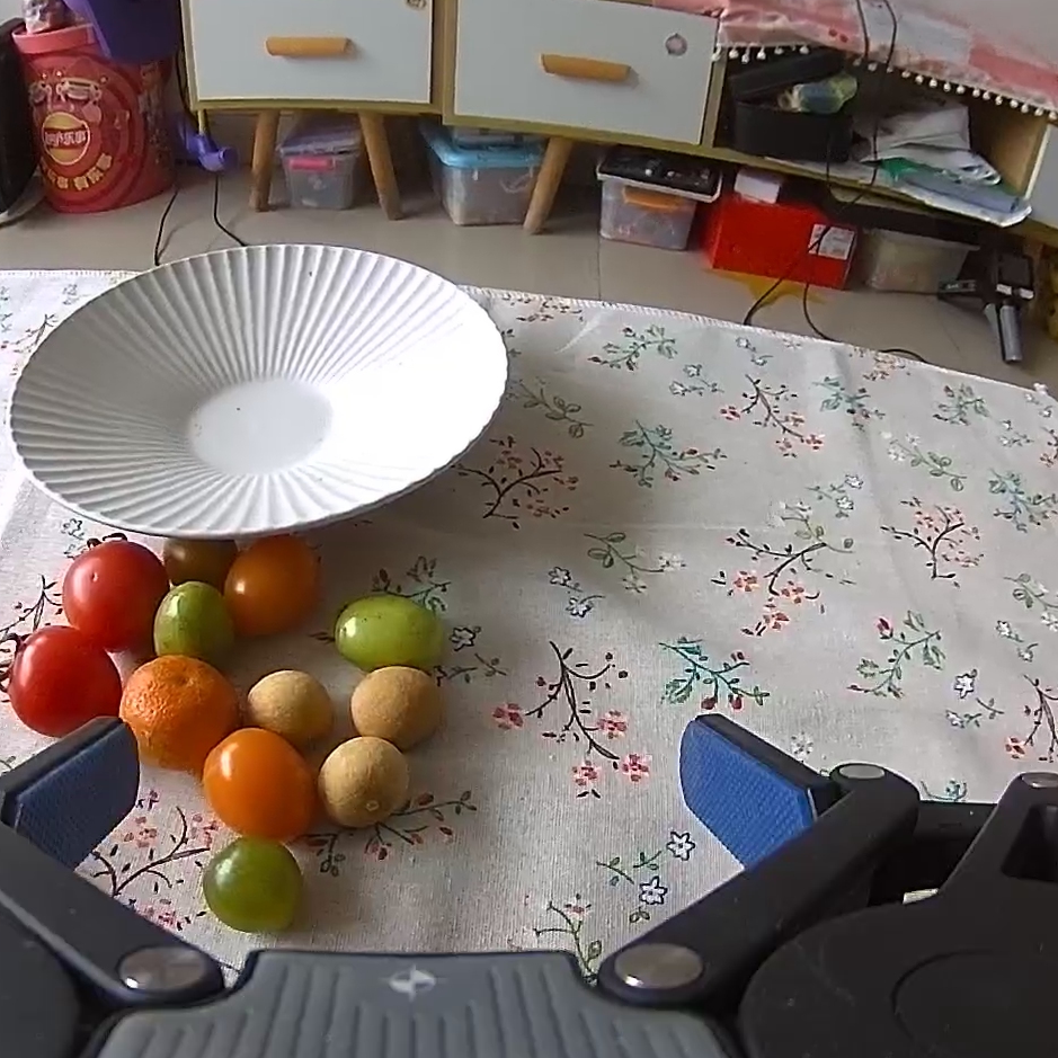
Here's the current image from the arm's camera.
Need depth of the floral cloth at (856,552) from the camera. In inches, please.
The depth is 12.4 in.

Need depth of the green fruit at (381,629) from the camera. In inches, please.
The depth is 10.2 in.

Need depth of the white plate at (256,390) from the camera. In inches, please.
The depth is 14.6 in.

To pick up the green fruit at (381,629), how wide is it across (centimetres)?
I'd say 2.2 cm.

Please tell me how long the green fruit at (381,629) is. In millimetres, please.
Best guess, 34 mm.

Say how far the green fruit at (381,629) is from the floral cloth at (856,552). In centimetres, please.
Looks like 20.5 cm.

